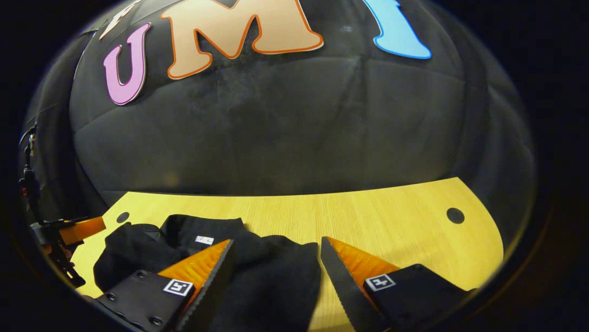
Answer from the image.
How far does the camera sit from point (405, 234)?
approximately 23 cm
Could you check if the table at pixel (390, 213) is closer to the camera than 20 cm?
no
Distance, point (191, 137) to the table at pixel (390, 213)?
approximately 47 cm
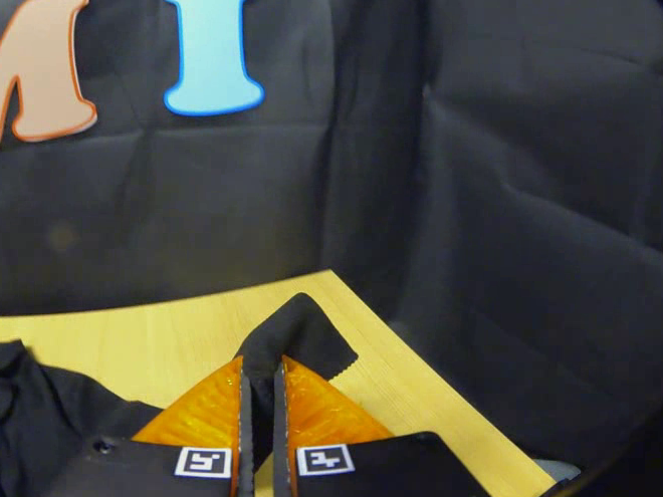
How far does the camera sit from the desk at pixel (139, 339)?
approximately 40 cm
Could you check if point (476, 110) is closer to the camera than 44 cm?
no
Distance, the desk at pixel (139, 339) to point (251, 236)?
approximately 29 cm
